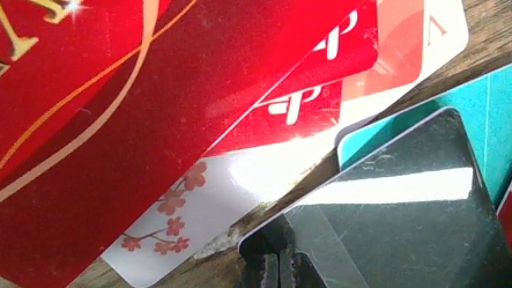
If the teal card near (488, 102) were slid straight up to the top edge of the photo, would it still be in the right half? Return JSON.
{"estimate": "yes"}

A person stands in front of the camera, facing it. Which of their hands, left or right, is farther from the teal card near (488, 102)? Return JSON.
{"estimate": "right"}

